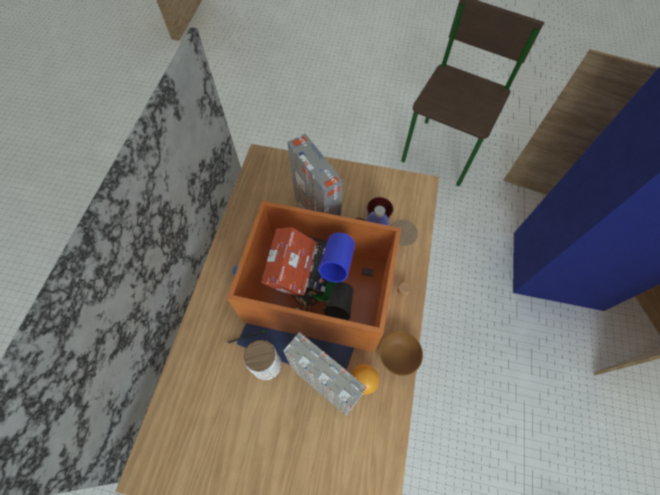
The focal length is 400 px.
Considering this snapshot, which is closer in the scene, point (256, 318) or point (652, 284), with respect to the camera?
point (256, 318)

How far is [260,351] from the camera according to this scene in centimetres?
102.5

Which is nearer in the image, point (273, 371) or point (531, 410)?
point (273, 371)

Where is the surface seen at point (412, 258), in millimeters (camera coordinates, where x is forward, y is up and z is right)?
(1300, -36, 270)

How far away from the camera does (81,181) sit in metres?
2.51

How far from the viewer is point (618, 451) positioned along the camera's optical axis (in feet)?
6.07

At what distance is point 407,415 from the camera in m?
1.09

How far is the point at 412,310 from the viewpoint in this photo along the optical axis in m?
1.22

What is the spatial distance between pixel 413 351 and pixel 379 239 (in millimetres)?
337

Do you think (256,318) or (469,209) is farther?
(469,209)

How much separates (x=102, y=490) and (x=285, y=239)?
1.60 m

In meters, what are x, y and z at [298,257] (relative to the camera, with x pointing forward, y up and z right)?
(1.043, -0.027, -0.083)

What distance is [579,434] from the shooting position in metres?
1.88

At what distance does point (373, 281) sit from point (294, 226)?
30.2 centimetres

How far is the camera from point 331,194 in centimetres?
110.9

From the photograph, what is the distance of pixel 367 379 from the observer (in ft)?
3.49

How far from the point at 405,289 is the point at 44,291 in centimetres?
90.5
